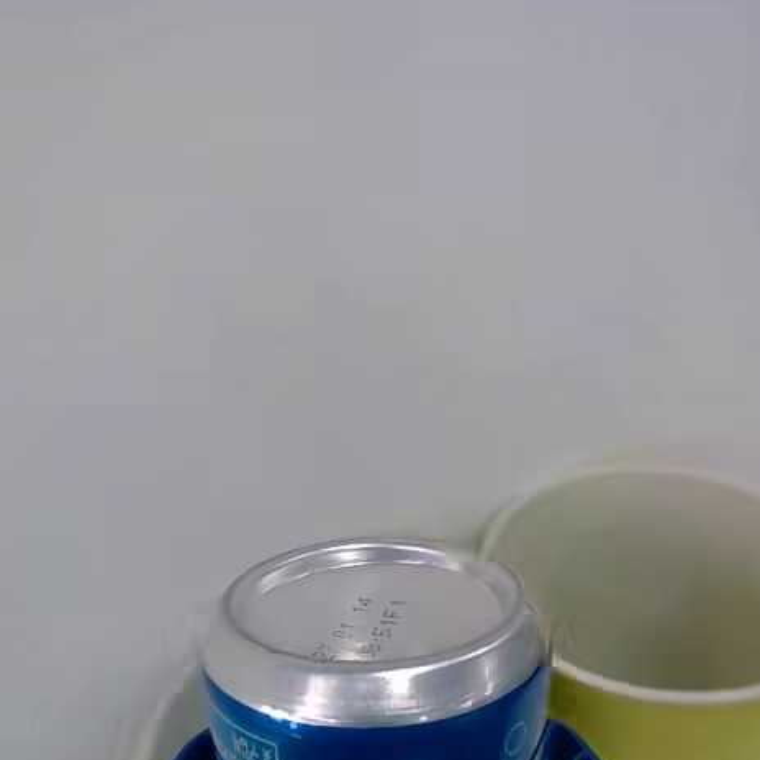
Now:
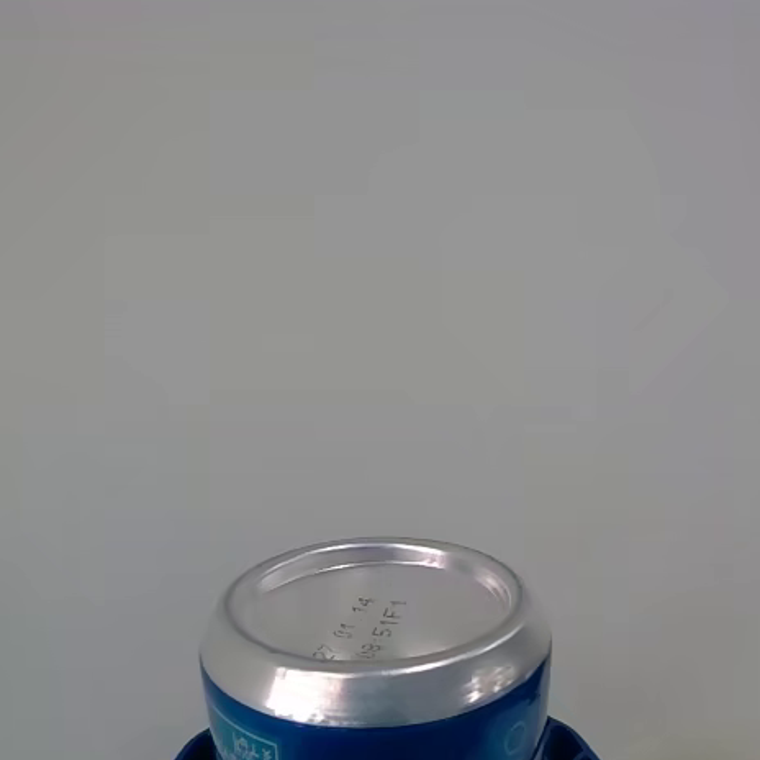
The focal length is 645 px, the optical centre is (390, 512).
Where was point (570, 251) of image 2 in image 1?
[509, 68]
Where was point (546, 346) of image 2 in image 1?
[494, 157]
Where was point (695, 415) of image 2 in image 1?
[624, 200]
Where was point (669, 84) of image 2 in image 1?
out of view
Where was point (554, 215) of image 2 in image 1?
[494, 36]
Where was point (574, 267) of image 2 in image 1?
[513, 83]
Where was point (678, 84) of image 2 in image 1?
out of view
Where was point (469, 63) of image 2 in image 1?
out of view
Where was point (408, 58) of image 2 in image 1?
out of view
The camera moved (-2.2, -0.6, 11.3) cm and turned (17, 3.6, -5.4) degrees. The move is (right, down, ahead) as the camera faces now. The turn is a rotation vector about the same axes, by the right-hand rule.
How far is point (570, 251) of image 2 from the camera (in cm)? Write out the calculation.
Match in image 1: (509, 68)
Lens distortion: small
Corrected for the turn = (509, 68) rotated by (-17, -3.6, 5.4) degrees = (481, 320)
Shift in x = 481 - 570 = -89 px
Pixels from centre = 481 - 390 = 91 px
Depth = (focal length × move right - pixels from centre × move ahead) / shift = (645 × (-2.2) - 91 × 11.3) / (-89) = (-1419 - 1028.3) / (-89) = -2447.3 / (-89) = 27.5 cm
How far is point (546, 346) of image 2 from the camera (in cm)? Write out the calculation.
Match in image 1: (494, 157)
Lens distortion: small
Corrected for the turn = (494, 157) rotated by (-17, -3.6, 5.4) degrees = (465, 387)
Shift in x = 465 - 546 = -81 px
Pixels from centre = 465 - 390 = 75 px
Depth = (focal length × move right - pixels from centre × move ahead) / shift = (645 × (-2.2) - 75 × 11.3) / (-81) = (-1419 - 847.5) / (-81) = -2266.5 / (-81) = 28.0 cm
